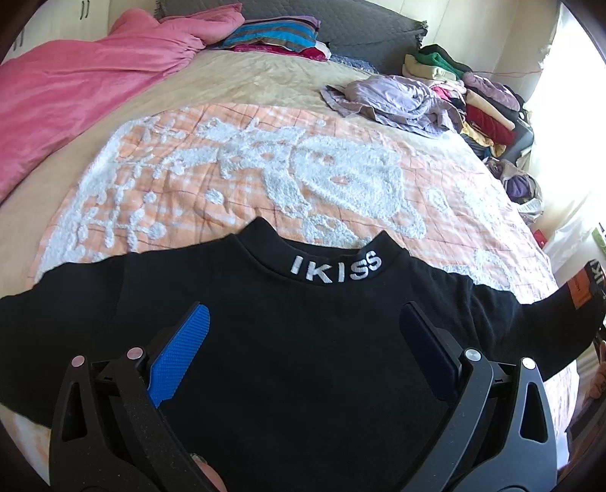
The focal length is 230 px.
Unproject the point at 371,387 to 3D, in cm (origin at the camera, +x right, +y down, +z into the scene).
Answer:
(5.2, 10.8, 15.0)

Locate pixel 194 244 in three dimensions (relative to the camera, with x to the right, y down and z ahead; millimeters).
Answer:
(-94, -1, 187)

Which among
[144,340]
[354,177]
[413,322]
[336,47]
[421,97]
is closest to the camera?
[413,322]

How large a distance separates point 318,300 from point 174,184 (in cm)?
20.9

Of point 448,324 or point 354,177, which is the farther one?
point 354,177

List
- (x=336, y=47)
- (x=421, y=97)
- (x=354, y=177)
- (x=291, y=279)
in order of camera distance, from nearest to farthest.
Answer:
1. (x=291, y=279)
2. (x=354, y=177)
3. (x=421, y=97)
4. (x=336, y=47)

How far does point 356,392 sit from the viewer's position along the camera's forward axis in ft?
0.474

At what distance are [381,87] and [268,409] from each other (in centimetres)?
74.9

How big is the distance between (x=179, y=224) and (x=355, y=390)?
8.47 inches

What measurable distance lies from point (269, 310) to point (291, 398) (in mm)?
68

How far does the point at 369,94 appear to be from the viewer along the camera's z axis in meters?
0.533

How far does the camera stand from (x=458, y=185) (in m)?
0.416

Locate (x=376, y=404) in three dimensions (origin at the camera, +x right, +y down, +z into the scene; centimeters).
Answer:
(5.6, 12.1, 14.2)

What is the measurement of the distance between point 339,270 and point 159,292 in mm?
150

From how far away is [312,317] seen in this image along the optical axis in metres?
0.177

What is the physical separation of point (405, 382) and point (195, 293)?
0.182 m

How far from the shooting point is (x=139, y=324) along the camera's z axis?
13.2 cm

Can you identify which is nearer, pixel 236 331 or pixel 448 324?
pixel 236 331

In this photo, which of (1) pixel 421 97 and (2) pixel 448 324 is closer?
(2) pixel 448 324

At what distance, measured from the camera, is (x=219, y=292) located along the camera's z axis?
16.7cm

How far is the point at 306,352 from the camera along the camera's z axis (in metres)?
0.158

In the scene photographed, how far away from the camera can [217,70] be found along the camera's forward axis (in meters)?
0.633

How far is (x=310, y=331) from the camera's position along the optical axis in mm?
169
